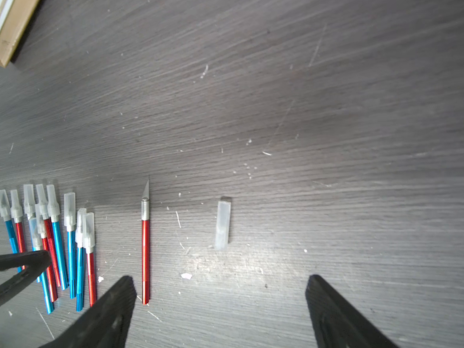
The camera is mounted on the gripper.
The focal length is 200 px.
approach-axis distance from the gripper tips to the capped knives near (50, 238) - 14.7cm
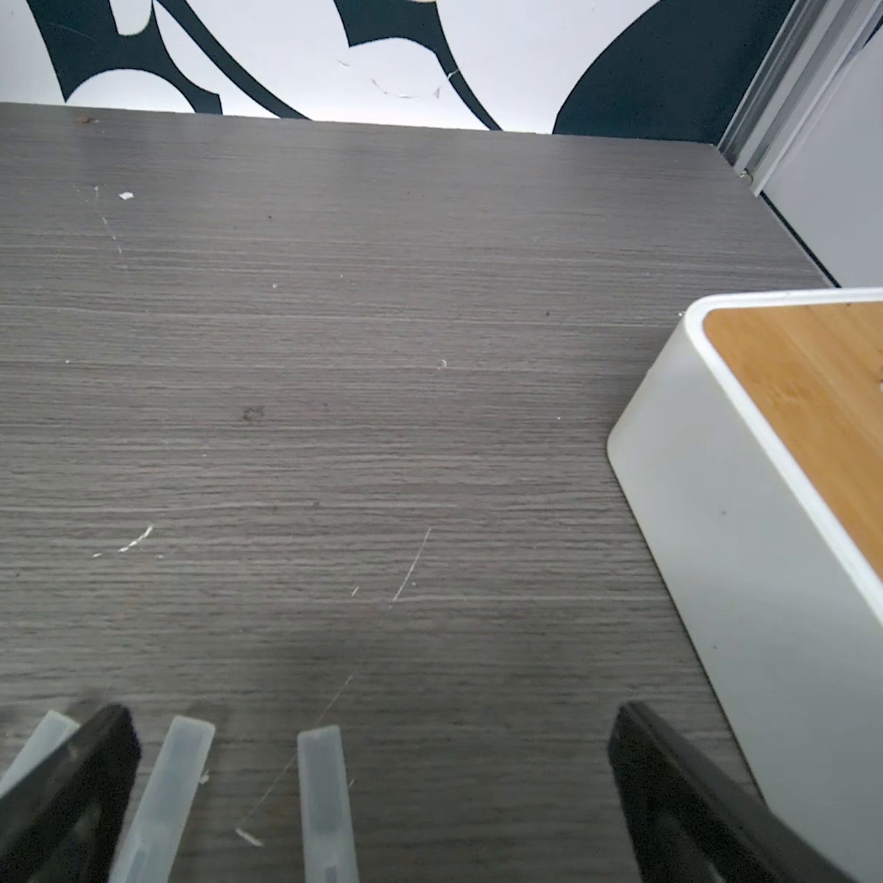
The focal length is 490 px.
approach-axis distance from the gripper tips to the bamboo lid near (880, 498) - 4.0cm
